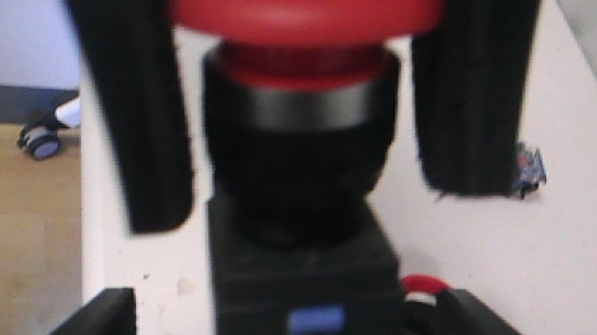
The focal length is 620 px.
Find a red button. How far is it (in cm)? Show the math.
Position in the image: (295, 1)
Endpoints: (170, 2), (442, 2)
Size in pixels = 442 - 170 = 272 px
True size ≈ 3.6 cm
Distance = focal length * true size / size in pixels = 620 * 3.6 / 272 = 8.2 cm
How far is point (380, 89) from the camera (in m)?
0.090
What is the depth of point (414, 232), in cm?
45.7
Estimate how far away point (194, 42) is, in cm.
42.2
